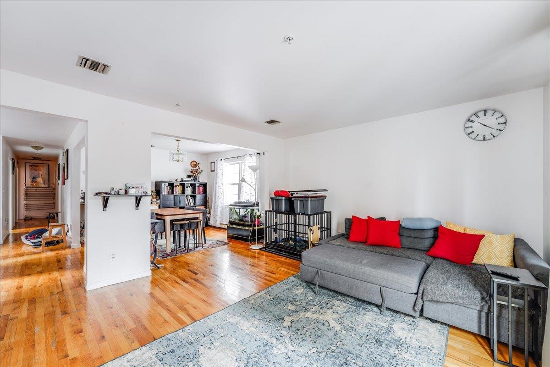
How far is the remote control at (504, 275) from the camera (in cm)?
174.8
